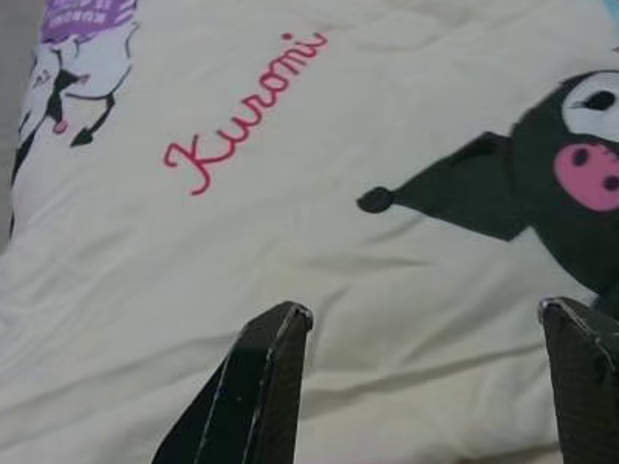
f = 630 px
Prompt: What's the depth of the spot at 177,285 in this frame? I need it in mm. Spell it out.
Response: three hundred twenty-nine millimetres

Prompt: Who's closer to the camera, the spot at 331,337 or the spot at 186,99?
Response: the spot at 331,337

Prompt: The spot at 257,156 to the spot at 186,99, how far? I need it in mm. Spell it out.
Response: eighty millimetres

